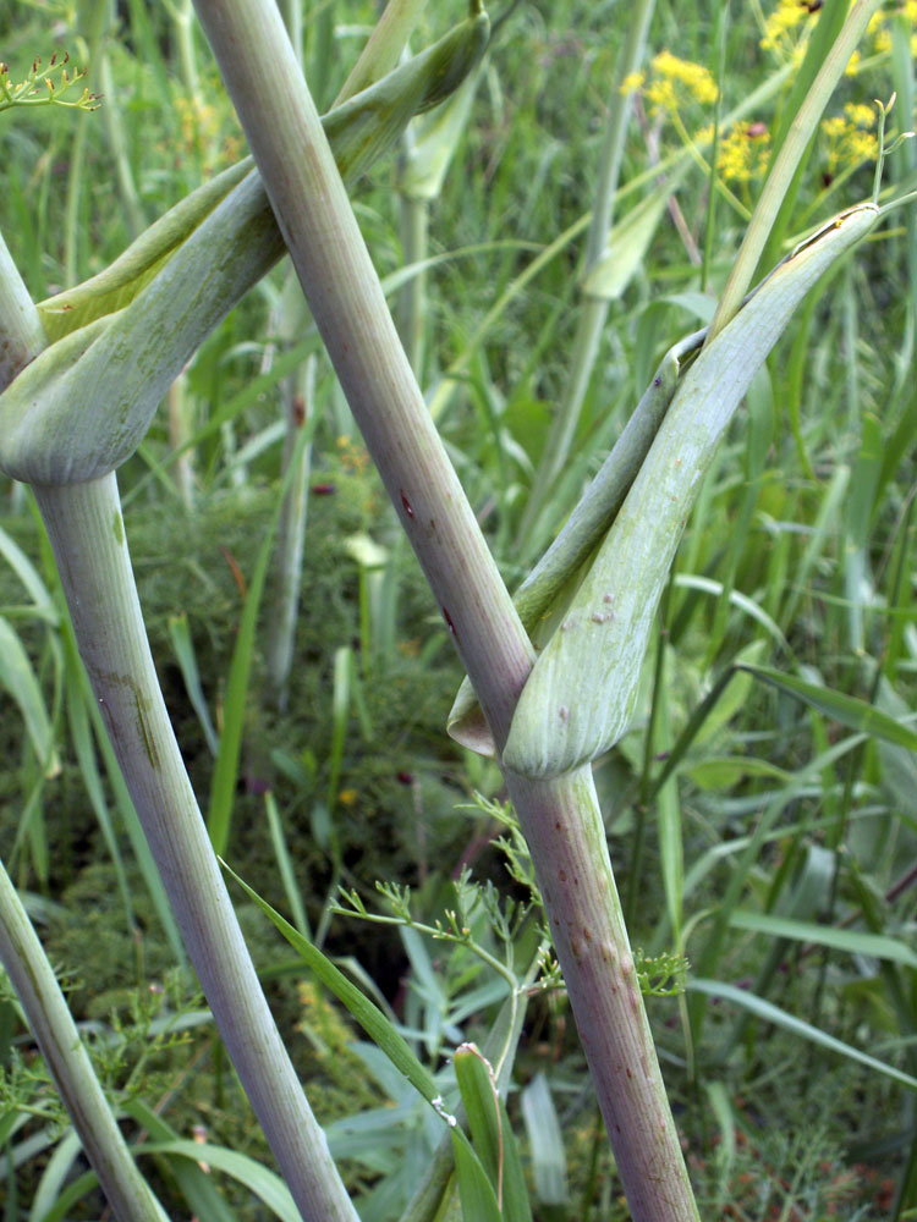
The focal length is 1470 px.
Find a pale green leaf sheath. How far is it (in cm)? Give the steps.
Pixel: (651, 532)
Edge pixels: (528, 771), (866, 204)
Size in the image = sqrt((866 - 528)^2 + (771 - 204)^2) = 660 px
Actual size: about 14.8 cm
Distance = focal length * actual size / size in the image = 1470 * 14.8 / 660 = 33.0 cm
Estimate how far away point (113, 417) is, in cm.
32.2
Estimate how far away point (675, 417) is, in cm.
33.2
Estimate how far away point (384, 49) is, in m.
0.34
